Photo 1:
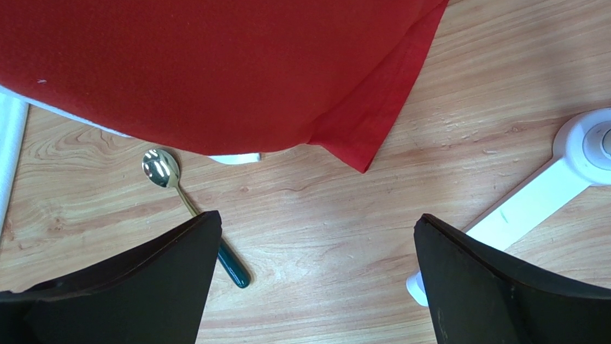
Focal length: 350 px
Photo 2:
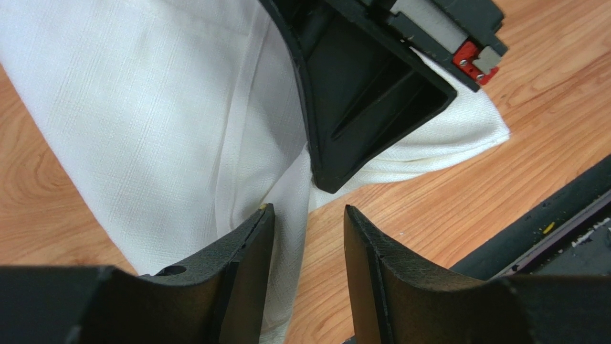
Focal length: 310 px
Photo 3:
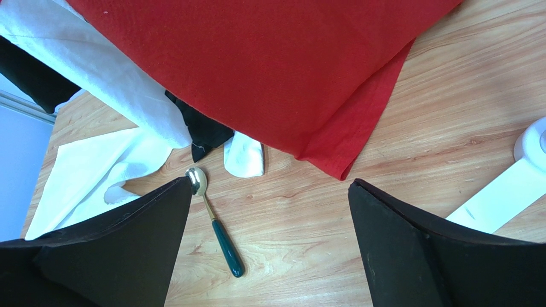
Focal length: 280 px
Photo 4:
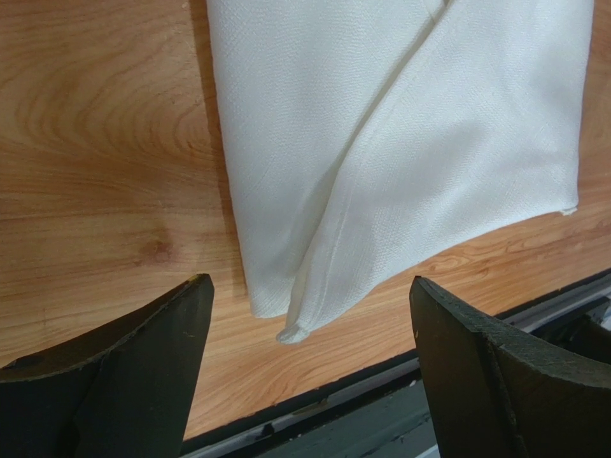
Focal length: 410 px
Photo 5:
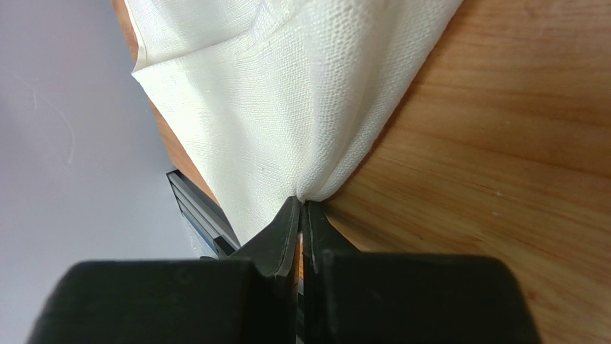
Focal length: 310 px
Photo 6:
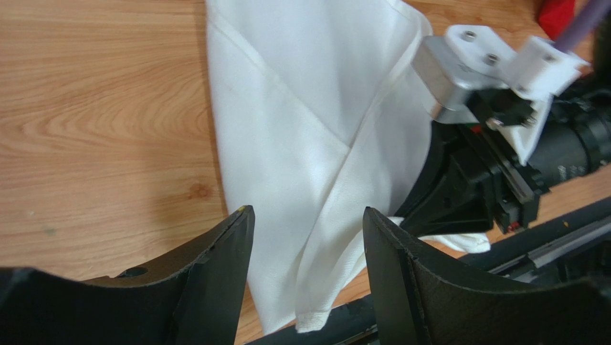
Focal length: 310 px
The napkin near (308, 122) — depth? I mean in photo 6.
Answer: 257 millimetres
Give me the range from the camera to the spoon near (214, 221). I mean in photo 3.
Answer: 384 millimetres
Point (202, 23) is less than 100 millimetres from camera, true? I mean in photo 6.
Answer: no
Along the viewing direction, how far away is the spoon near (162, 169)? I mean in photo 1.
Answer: 394 millimetres
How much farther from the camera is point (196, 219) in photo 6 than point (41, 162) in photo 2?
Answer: 66 millimetres
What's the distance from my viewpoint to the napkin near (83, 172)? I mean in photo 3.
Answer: 634 millimetres
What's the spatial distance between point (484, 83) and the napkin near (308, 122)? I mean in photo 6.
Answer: 145 millimetres
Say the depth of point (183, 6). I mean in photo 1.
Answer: 118 millimetres
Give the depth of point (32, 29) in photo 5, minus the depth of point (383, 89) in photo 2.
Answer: 244 millimetres
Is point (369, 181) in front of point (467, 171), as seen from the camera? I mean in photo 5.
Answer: no
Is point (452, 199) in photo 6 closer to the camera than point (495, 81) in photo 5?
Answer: no
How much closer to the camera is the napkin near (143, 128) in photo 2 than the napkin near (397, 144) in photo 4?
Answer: 32 millimetres
